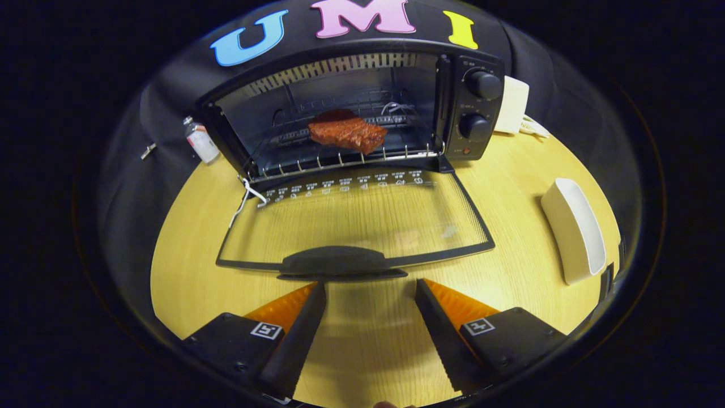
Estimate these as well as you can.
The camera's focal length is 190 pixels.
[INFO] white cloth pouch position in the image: Not in view.
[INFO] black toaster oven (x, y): (474, 107)
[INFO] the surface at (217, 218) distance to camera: 243 mm.
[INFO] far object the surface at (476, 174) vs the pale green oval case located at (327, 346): Not in the image.
